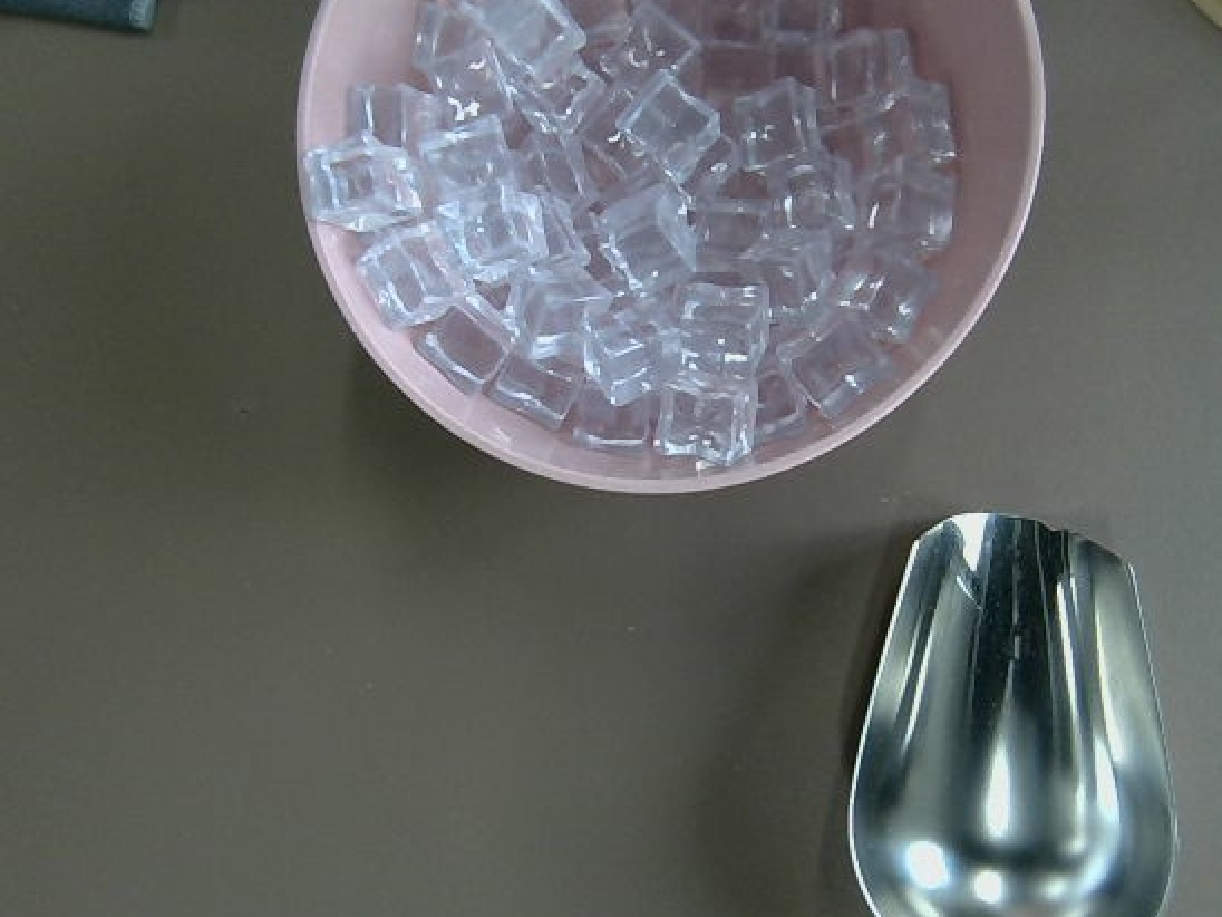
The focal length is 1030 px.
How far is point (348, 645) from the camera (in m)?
0.381
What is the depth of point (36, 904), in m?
0.392
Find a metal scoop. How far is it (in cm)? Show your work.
Position in the image: (1011, 790)
Edges: (857, 766), (1167, 766)
Apparent size = 1167 - 857 = 310 px
Actual size: about 9.5 cm
Depth = focal length * actual size / apparent size = 1030 * 9.5 / 310 = 31.6 cm
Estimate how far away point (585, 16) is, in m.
0.324
